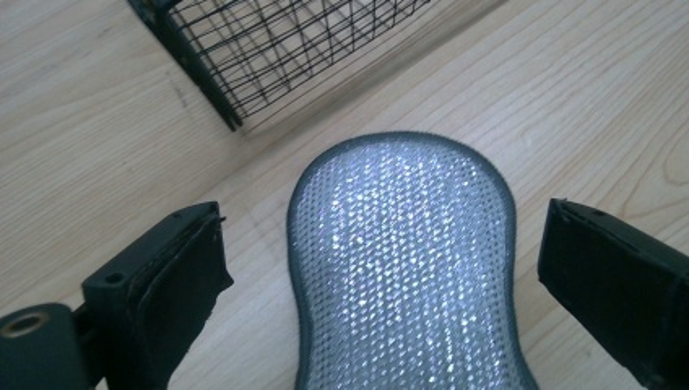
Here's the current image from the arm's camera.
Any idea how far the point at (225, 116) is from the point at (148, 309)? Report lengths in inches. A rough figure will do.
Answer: The distance is about 5 in.
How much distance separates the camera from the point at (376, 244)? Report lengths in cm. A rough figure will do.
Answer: 15 cm from the camera.
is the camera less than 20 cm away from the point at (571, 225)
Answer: yes
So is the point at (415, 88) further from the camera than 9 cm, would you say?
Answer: yes
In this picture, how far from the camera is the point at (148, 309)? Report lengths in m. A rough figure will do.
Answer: The point at (148, 309) sits about 0.06 m away.
